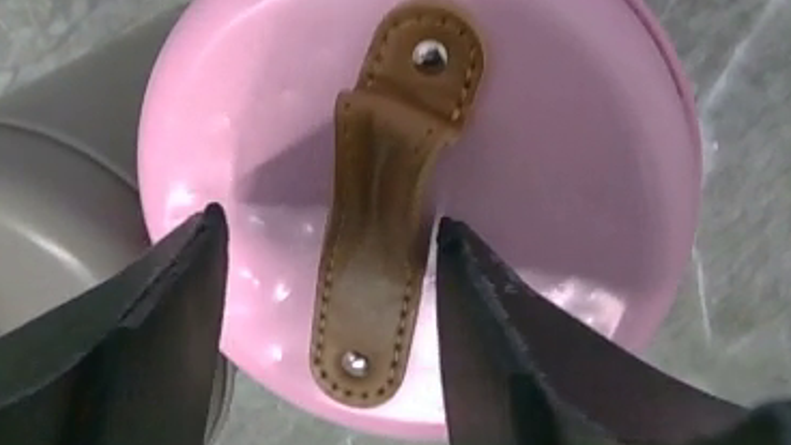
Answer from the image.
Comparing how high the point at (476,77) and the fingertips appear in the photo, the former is higher.
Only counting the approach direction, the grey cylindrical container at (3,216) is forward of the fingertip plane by 0.6 inches.
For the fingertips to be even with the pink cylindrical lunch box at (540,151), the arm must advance 0.3 inches.
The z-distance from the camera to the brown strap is 5.5 inches.
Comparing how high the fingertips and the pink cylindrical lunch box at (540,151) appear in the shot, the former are lower.
